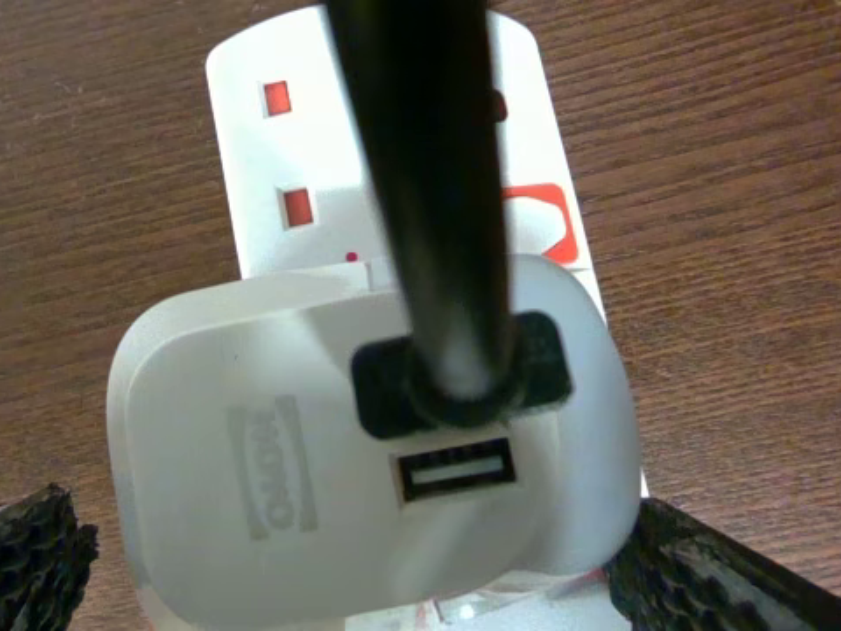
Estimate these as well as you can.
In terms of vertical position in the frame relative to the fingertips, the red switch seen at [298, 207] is further up.
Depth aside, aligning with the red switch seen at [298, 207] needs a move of 1.1 cm to the left and 4.4 cm up.
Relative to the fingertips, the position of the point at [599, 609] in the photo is lower.
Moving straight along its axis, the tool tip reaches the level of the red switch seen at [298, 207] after 3.7 cm.
